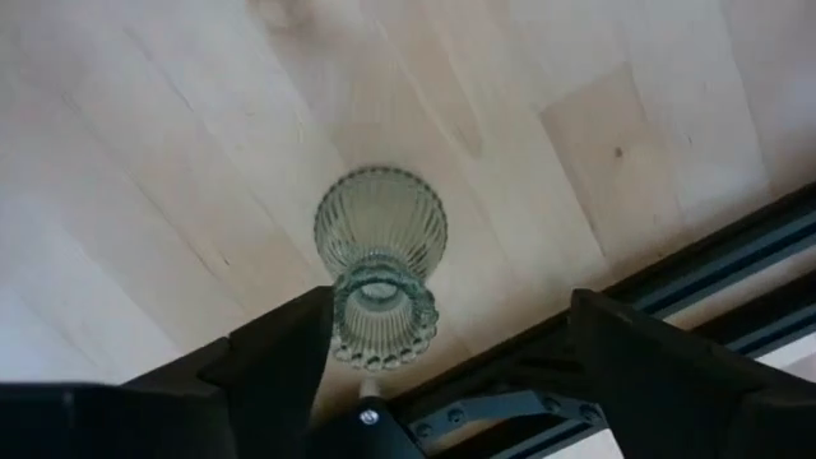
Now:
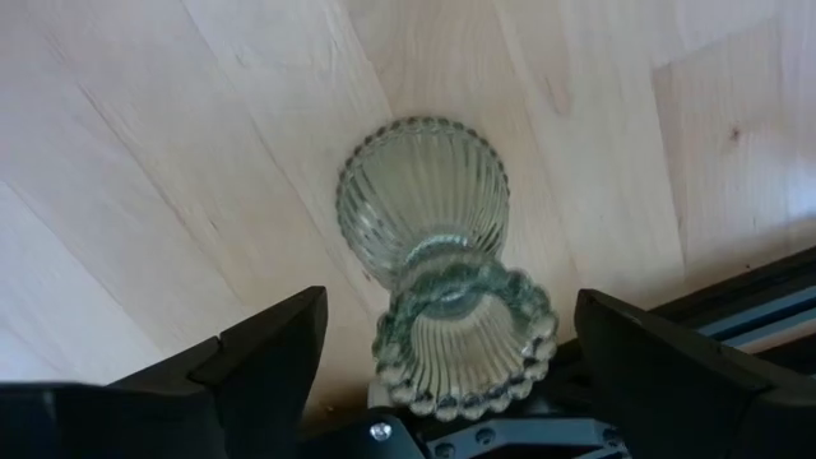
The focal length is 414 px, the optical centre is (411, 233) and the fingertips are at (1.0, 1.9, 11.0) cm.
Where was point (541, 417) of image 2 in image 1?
[497, 394]
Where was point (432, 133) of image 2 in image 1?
[378, 178]
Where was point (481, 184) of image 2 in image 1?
[418, 213]
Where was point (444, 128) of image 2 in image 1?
[386, 174]
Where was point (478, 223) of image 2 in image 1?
[412, 242]
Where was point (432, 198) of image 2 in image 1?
[379, 225]
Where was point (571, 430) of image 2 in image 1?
[520, 402]
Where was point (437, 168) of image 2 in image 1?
[382, 204]
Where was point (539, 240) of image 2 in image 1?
[480, 252]
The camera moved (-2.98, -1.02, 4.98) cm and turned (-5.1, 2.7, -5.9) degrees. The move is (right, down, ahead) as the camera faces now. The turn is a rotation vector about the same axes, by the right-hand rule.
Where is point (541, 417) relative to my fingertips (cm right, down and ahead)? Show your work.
Match in image 1: (497, 394)
Lens distortion: small
With the camera's turn undone = (497, 394) rotated by (5.1, -2.7, 5.9) degrees = (460, 359)
Parallax in x = 460 − 541 = -81 px
Pixels from centre = 460 − 411 = 49 px
Depth = (focal length × move right − pixels from centre × move ahead) / parallax = (414 × (-2.98) − 49 × 4.98) / (-81) = (-1233.72 − 244.02) / (-81) = -1477.74 / (-81) = 18.2 cm
Right of the camera = (x − centre x) × depth / focal length = (541 − 411) × 18.2 / 414 = 5.7 cm
Down from the camera = (y − centre y) × depth / focal length = (417 − 233) × 18.2 / 414 = 8.1 cm
Offset = (right, down, depth) − fingertips = (5.7, 8.1, 18.2) − (1.0, 1.9, 11.0) = (4.7, 6.2, 7.2) cm
Is that point where the fingertips would close? no
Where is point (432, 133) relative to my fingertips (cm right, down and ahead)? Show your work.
Match in image 1: (378, 178)
Lens distortion: small
With the camera's turn undone = (378, 178) rotated by (5.1, -2.7, 5.9) degrees = (365, 135)
Parallax in x = 365 − 432 = -67 px
Pixels from centre = 365 − 411 = -46 px
Depth = (focal length × move right − pixels from centre × move ahead) / parallax = (414 × (-2.98) − (-46) × 4.98) / (-67) = (-1233.72 − (-229.08)) / (-67) = -1004.64 / (-67) = 15.0 cm
Right of the camera = (x − centre x) × depth / focal length = (432 − 411) × 15.0 / 414 = 0.8 cm
Down from the camera = (y − centre y) × depth / focal length = (133 − 233) × 15.0 / 414 = -3.6 cm
Offset = (right, down, depth) − fingertips = (0.8, -3.6, 15.0) − (1.0, 1.9, 11.0) = (-0.2, -5.5, 4.0) cm
Is that point where the fingertips would close? no
